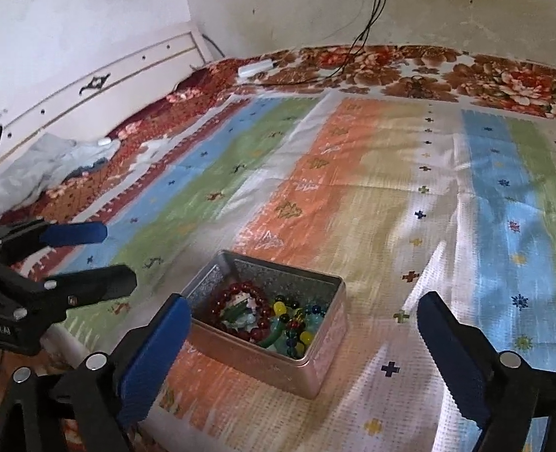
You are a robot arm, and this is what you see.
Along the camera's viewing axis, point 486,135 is 51.6 cm out.
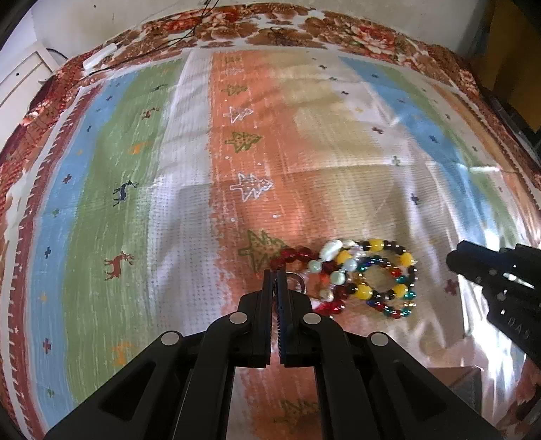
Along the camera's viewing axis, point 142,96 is 29.5 cm out.
